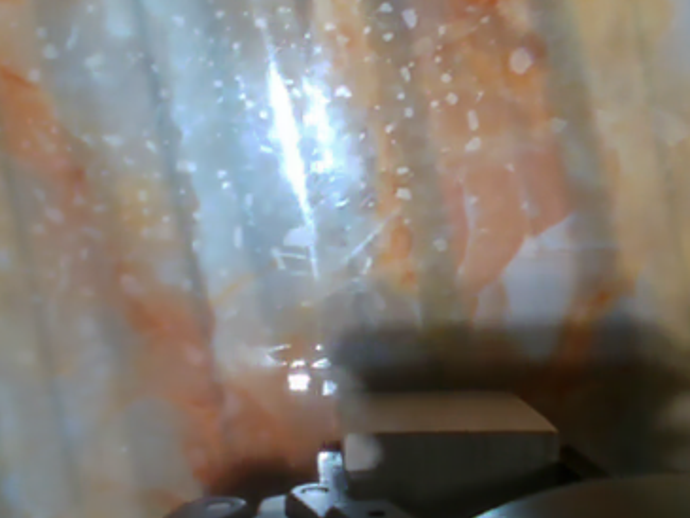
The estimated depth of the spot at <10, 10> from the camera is 0.24 m.
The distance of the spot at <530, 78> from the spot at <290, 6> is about 0.07 m.
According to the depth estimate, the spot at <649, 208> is 0.25 m from the camera.
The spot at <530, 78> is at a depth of 0.24 m.
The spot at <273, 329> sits 0.24 m from the camera.
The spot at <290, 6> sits 0.24 m from the camera.
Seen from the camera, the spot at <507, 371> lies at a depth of 0.25 m.
